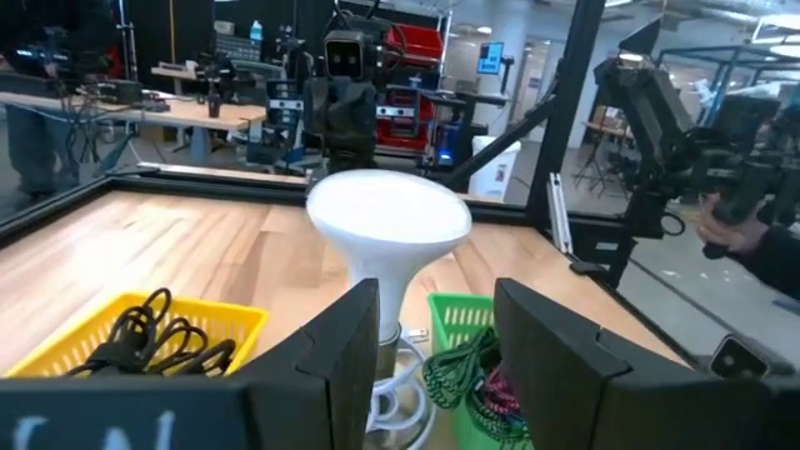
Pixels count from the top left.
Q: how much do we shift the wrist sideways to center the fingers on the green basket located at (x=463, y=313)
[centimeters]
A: Should be 4.3 centimeters right.
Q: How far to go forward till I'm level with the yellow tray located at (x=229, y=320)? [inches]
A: 6.4 inches ahead.
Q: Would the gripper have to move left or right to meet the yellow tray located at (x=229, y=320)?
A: Easy: left.
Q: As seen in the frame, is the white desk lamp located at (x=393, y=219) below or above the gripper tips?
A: In the frame, the white desk lamp located at (x=393, y=219) is above the gripper tips.
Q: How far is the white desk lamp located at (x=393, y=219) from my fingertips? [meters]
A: Approximately 0.110 meters.
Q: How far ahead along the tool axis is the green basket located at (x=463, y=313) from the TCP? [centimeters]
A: About 22.4 centimeters, forward only.
